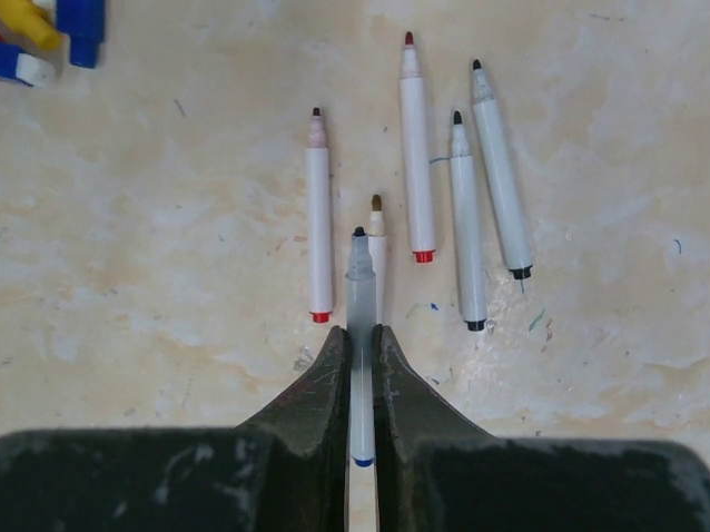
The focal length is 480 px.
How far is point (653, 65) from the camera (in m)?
0.184
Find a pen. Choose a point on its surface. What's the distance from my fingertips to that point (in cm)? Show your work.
Where the fingertips would meet: at (365, 336), depth ≈ 14.9 cm
Pen: at (412, 82), depth ≈ 18.1 cm
Ahead = object depth − fingertip depth = 18.1 − 14.9 = 3.2 cm
Right of the fingertips ≈ 1.7 cm
Down from the fingertips ≈ -9.1 cm
Distance = √(ahead² + right² + down²) = √(3.2² + 1.7² + (-9.1)²) = 9.8 cm
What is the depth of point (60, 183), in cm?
20.2
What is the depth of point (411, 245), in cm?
19.7
